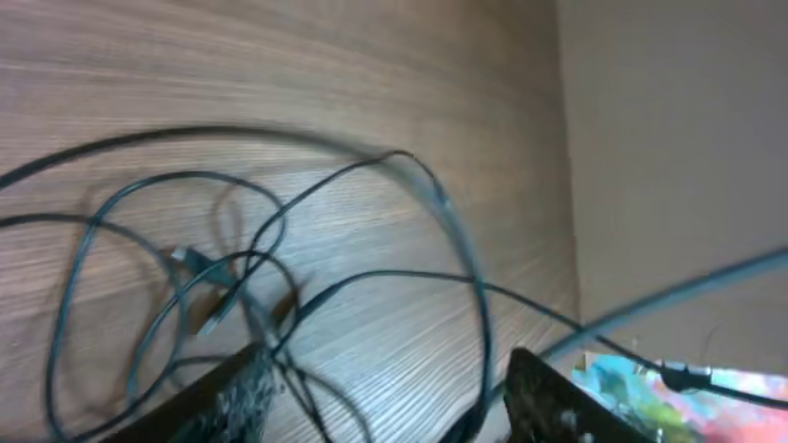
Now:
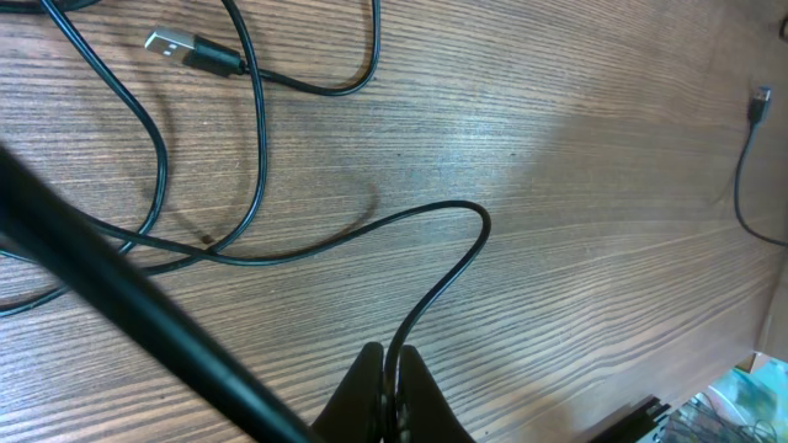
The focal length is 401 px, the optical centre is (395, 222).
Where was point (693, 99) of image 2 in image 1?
[465, 186]
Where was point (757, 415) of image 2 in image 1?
[617, 397]
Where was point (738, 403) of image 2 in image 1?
[602, 391]
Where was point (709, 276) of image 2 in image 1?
[526, 308]
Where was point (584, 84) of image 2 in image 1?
[374, 202]
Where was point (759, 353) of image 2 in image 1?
[587, 353]
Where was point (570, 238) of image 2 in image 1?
[400, 321]
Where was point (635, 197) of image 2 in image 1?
[445, 270]
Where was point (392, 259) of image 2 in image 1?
hidden
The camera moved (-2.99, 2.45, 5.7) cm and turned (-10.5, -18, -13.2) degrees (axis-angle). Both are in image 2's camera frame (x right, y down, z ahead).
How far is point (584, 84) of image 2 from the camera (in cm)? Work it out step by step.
Same point in image 1: (374, 202)
Lens distortion: small
With the camera's turn undone = (374, 202) rotated by (10.5, 18, 13.2) degrees = (517, 135)
Disparity in x = 517 - 584 = -67 px
Pixels from centre = 517 - 395 = 122 px
Depth = (focal length · move right - pixels from centre · move ahead) / disparity = (401 · (-2.99) - 122 · 5.7) / (-67) = (-1198.99 - 695.4) / (-67) = -1894.39 / (-67) = 28.3 cm
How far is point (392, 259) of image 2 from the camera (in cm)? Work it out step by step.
Same point in image 1: hidden, so can't triangulate
Depth ≈ 22.6 cm
